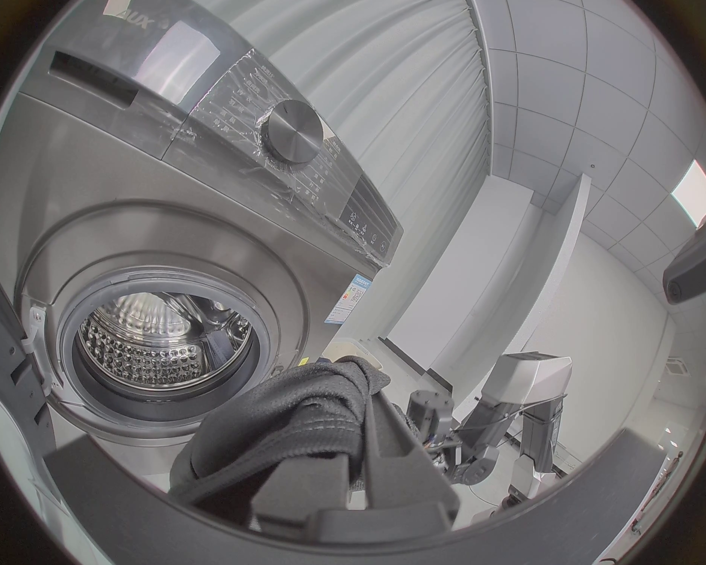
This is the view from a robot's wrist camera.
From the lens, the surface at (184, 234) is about 14.7 cm away.
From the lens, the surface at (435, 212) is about 165.0 cm away.
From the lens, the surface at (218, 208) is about 15.0 cm away.
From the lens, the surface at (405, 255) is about 165.6 cm away.
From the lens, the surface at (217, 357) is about 44.5 cm away.
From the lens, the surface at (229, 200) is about 15.2 cm away.
